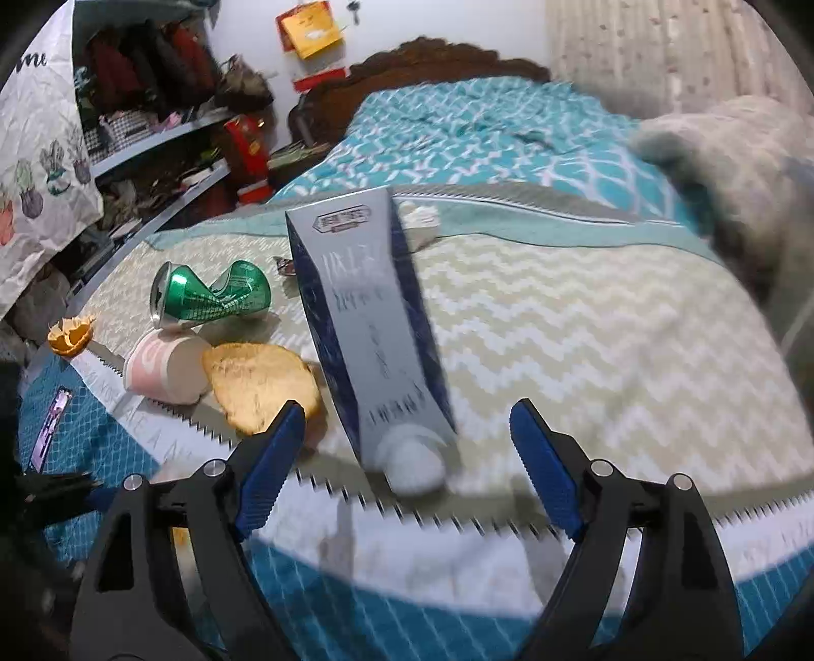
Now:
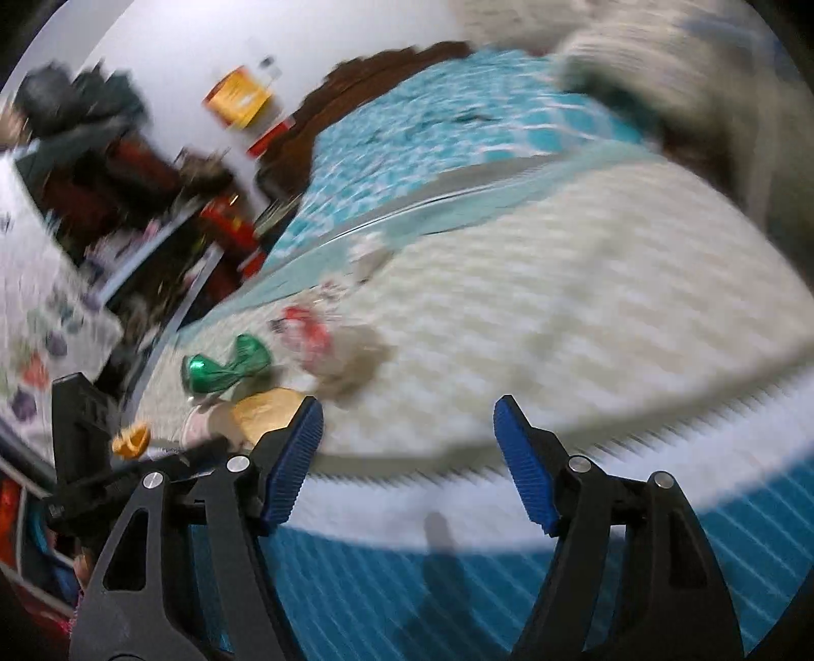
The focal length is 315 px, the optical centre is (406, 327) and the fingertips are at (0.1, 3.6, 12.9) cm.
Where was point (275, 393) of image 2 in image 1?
[265, 348]
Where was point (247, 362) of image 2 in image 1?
[243, 297]
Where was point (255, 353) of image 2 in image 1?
[256, 290]
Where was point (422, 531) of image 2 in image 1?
[413, 579]
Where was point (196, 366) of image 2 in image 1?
[178, 281]
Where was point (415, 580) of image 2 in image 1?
[395, 628]
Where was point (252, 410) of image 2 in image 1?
[230, 360]
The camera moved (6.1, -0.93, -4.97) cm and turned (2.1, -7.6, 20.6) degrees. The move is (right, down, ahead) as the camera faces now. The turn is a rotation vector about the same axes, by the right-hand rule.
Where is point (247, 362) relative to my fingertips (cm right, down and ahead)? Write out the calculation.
Match in image 1: (243, 297)
Lens distortion: large, but it mostly cancels out here
Corrected for the turn = (243, 297) rotated by (-2.1, 7.6, -20.6) degrees = (294, 358)
Parallax in x = 294 - 247 = 47 px
Pixels from centre = 294 - 406 = -112 px
Depth = (focal length * move right - pixels from centre * move ahead) / parallax = (315 * 6.1 - (-112) * (-4.97)) / 47 = (1921.5 - 556.64) / 47 = 1364.86 / 47 = 29.0 cm
Right of the camera ≈ -16.3 cm
Down from the camera ≈ 3.5 cm
From the fingertips = (right, down, depth) - fingertips = (-16.3, 3.5, 29.0) - (0.1, 3.6, 12.9) = (-16.4, -0.1, 16.1) cm
Between the fingers? no
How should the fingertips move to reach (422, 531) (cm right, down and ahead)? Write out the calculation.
Match in image 1: (413, 579)
Lens distortion: too large to triangulate
Depth by eye ≈ 14.6 cm
Right of the camera ≈ 0.8 cm
Down from the camera ≈ 11.2 cm
From the fingertips = (right, down, depth) - fingertips = (0.8, 11.2, 14.6) - (0.1, 3.6, 12.9) = (0.7, 7.6, 1.7) cm
Between the fingers? no
